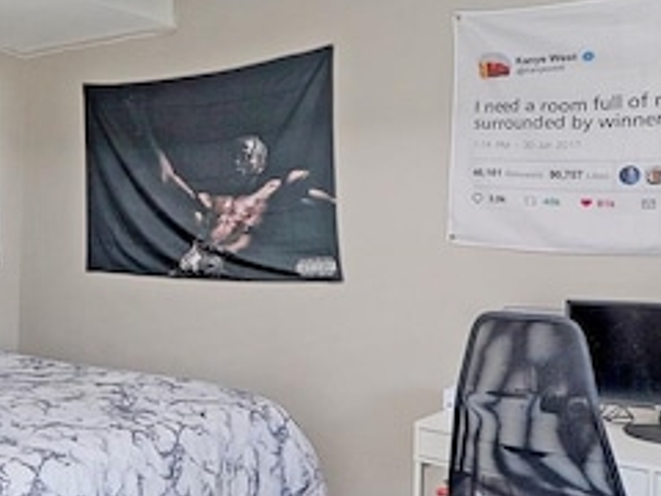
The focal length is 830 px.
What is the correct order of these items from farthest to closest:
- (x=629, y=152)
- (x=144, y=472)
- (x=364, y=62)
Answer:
(x=364, y=62)
(x=629, y=152)
(x=144, y=472)

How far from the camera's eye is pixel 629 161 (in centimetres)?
291

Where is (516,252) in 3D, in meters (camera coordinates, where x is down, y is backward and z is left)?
(0.01, -3.13, -0.65)

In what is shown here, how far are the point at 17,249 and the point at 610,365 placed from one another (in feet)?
10.5

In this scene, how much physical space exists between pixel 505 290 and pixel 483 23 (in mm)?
997

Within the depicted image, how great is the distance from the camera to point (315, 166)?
11.7 feet

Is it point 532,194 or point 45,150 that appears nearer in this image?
point 532,194

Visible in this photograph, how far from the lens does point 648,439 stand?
2568mm

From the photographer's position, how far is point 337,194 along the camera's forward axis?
11.5 feet

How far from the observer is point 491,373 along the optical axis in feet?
7.22

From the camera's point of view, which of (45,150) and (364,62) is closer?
(364,62)

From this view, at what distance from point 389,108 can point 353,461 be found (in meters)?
1.45

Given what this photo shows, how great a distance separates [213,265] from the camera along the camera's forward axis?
3824mm

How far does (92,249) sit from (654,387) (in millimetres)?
2753

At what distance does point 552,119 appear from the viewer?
304 centimetres

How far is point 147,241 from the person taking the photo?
4.02 meters

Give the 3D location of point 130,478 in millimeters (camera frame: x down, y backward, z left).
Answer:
(685, -2426, 603)

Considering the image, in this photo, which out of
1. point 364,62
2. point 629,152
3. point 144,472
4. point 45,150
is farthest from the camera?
point 45,150

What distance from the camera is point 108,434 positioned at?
98.0 inches

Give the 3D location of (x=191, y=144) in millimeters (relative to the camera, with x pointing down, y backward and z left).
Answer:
(-493, -3875, 675)

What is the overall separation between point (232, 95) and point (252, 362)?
1225 millimetres

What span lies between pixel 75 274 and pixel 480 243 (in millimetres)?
2228

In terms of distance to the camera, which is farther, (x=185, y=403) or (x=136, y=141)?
(x=136, y=141)
